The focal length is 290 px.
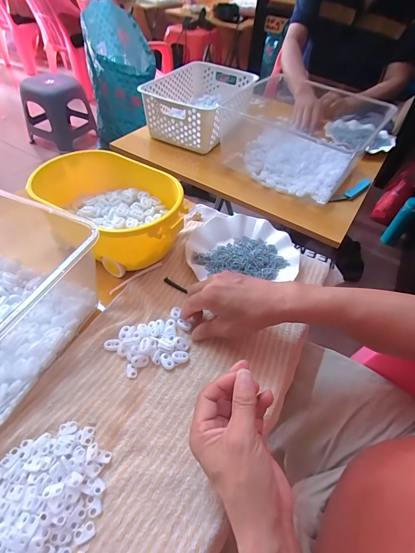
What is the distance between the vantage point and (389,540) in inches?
9.42

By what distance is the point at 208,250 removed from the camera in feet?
1.660

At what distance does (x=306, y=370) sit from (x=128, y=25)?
4.513ft

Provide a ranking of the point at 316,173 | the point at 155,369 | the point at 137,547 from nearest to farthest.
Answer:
the point at 137,547 → the point at 155,369 → the point at 316,173

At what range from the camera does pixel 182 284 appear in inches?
18.17

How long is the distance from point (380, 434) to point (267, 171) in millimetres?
557

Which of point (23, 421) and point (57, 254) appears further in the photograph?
point (57, 254)

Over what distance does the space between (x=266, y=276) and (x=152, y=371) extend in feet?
0.748

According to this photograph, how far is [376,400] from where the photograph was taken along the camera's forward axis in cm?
41.4

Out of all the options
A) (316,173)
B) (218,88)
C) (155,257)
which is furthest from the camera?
(218,88)

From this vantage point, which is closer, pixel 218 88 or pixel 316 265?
pixel 316 265

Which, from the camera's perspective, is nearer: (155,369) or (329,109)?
(155,369)

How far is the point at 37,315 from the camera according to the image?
0.384 meters

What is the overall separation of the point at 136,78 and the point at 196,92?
0.346 m

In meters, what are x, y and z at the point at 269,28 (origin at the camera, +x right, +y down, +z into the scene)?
(0.312, -1.250, 1.486)

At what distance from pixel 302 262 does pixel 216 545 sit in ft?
1.314

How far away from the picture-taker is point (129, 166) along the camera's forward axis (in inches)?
19.68

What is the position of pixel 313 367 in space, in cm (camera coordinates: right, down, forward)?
(16.2, 13.9, 45.0)

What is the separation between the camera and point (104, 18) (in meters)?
1.152

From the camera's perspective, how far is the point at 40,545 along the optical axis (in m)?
0.259

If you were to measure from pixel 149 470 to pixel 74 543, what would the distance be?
3.22 inches

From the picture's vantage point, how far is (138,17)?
6.650ft

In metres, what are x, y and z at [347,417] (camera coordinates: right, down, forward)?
(0.193, 0.195, 0.407)
